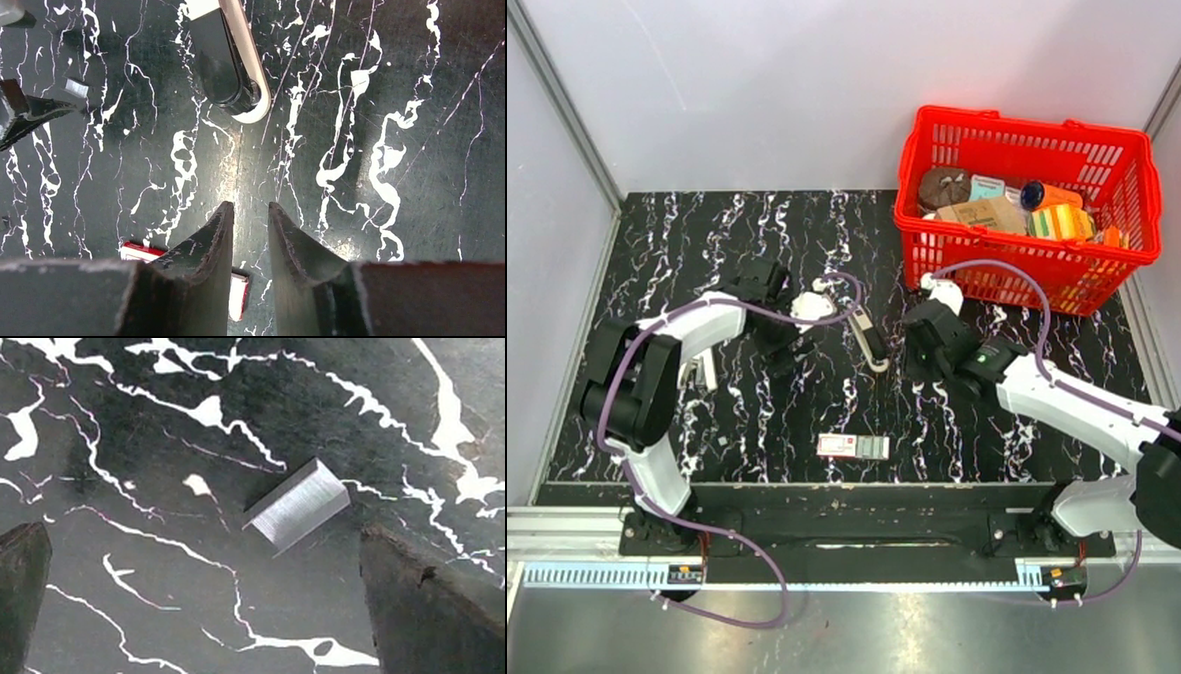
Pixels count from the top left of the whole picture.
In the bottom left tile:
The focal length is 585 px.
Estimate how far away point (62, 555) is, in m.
0.171
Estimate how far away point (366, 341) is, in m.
0.135
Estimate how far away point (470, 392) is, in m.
0.137
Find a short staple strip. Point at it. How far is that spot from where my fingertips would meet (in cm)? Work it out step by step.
Where the fingertips would meet: pixel (200, 541), depth: about 14.9 cm
Short staple strip: pixel (295, 507), depth: about 15.6 cm
Forward = object depth - fingertip depth = 15.6 - 14.9 = 0.7 cm
Right of the fingertips: about 2.5 cm
Down from the fingertips: about -0.8 cm
Distance = sqrt(forward^2 + right^2 + down^2) = sqrt(0.7^2 + 2.5^2 + (-0.8)^2) = 2.7 cm
